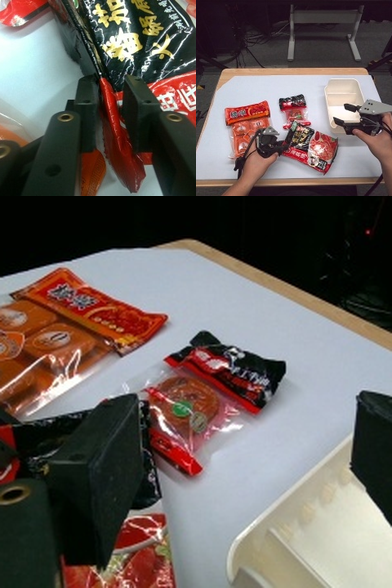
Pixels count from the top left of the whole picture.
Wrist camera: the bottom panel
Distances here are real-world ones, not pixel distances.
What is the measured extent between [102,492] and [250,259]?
5.444 feet

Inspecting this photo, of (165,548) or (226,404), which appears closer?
(165,548)

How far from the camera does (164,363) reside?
1.240 feet

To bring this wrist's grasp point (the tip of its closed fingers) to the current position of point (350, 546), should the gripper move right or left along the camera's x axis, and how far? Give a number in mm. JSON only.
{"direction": "right", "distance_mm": 90}

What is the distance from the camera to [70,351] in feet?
1.206

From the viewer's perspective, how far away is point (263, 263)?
1600mm

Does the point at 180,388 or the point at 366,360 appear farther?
the point at 366,360

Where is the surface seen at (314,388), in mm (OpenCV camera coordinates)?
(123, -4, 360)

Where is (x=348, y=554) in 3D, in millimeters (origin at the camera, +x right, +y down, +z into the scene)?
(103, 110, 232)

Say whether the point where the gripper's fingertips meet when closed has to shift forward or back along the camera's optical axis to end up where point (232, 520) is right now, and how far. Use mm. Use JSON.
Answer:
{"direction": "forward", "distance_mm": 140}

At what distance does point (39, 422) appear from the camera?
10.91 inches

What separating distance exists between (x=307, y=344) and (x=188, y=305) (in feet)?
0.541

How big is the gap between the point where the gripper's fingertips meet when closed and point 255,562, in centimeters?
12.6

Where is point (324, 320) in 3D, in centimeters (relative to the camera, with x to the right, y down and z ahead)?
(17.0, -9.4, 45.9)

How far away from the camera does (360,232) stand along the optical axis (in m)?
1.774

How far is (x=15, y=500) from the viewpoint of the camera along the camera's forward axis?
6.4cm

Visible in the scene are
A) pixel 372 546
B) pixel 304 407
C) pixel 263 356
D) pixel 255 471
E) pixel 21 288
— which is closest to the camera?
pixel 372 546

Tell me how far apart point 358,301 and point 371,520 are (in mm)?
1874

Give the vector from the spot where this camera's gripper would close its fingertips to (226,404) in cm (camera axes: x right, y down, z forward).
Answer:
(1.2, 0.5, 21.4)

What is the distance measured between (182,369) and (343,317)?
10.91 inches

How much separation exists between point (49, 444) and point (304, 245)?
154.3 centimetres

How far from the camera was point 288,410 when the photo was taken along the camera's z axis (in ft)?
1.098

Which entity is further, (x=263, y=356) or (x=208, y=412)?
(x=263, y=356)

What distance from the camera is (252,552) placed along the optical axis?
0.195 m

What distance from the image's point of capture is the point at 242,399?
0.331 m

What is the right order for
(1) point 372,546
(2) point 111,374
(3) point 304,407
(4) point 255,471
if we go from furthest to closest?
(2) point 111,374 → (3) point 304,407 → (4) point 255,471 → (1) point 372,546

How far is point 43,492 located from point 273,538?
0.148 metres
